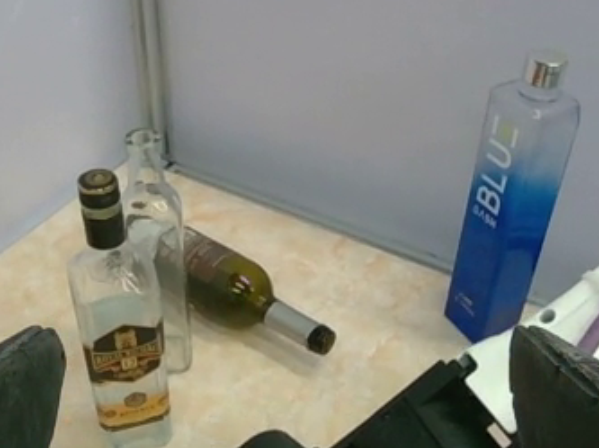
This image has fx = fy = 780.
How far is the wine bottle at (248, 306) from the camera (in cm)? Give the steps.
True size ≈ 6.4 cm
Edges: (237, 328), (266, 272)
Apparent size = √((266 − 237)² + (328 − 272)²) = 63 px
Depth = focal length × true size / apparent size = 780 × 6.4 / 63 = 79.2 cm
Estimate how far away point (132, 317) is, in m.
0.60
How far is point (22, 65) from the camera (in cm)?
87.6
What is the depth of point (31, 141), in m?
0.93
